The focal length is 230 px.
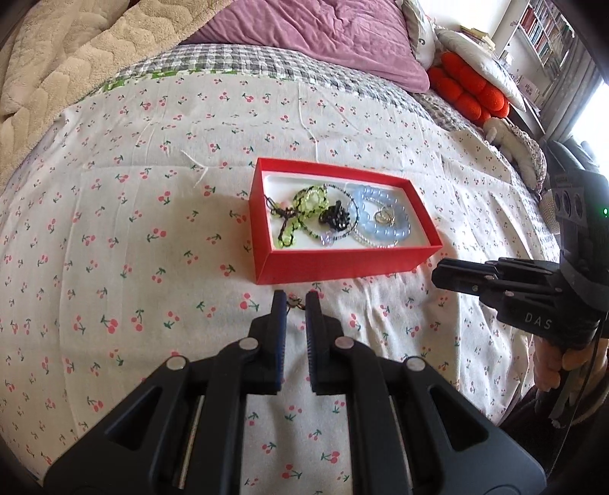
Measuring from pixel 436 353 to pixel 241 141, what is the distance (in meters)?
0.33

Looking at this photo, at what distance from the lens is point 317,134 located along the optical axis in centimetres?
30.6

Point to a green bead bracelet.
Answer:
(308, 198)

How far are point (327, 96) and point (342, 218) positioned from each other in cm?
26.9

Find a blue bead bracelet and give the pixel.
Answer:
(383,223)

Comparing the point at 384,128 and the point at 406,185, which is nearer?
the point at 406,185

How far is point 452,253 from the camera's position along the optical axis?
0.821 ft

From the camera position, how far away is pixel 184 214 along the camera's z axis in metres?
0.19

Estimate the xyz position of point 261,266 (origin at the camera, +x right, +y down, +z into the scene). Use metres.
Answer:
(-0.024, 0.019, 0.167)

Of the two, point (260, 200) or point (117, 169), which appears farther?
point (117, 169)

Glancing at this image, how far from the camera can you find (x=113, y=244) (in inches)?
6.48

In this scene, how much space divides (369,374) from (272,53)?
0.53 metres

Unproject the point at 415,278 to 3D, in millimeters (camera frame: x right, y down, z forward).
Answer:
(138, 44, 240)

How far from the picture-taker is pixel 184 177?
0.716 ft

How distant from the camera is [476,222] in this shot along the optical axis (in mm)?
347

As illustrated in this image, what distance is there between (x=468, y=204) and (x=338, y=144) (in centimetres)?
29.5

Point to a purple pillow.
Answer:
[324, 34]

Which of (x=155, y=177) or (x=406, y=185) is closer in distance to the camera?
(x=155, y=177)

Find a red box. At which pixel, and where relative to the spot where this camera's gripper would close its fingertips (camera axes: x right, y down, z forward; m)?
(343, 267), offset (0.040, -0.013, 0.057)

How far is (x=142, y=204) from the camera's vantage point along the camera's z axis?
0.618 feet

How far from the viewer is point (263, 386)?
6.3 centimetres
